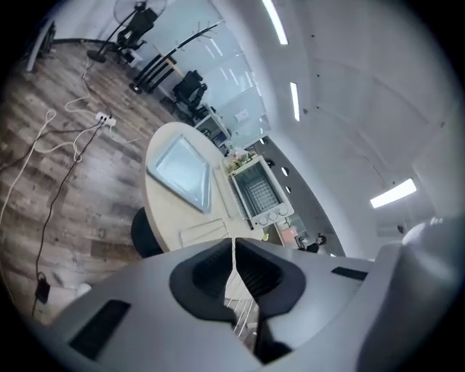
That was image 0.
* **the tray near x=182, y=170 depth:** 33.2 cm
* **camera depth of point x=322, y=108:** 233.1 cm
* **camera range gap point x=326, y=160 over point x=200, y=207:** 264.4 cm
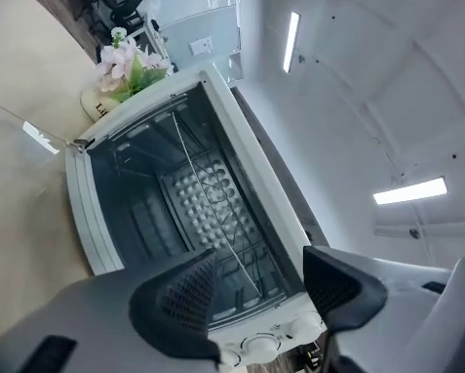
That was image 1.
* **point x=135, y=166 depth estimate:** 31.3 cm
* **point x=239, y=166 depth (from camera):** 17.9 cm
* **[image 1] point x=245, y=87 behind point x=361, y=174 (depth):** 120.2 cm
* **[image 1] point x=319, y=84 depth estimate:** 256.0 cm
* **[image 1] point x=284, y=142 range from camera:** 324.3 cm
